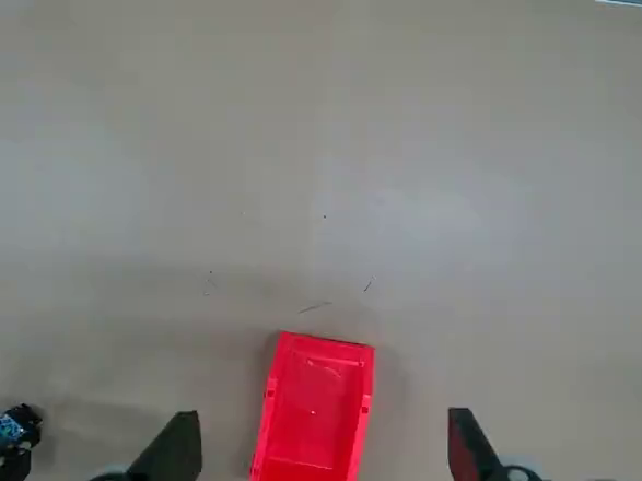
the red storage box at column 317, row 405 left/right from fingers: Left: 0.034 m
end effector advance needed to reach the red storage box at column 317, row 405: 0.348 m
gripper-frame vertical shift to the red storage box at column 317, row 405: Down: 0.160 m
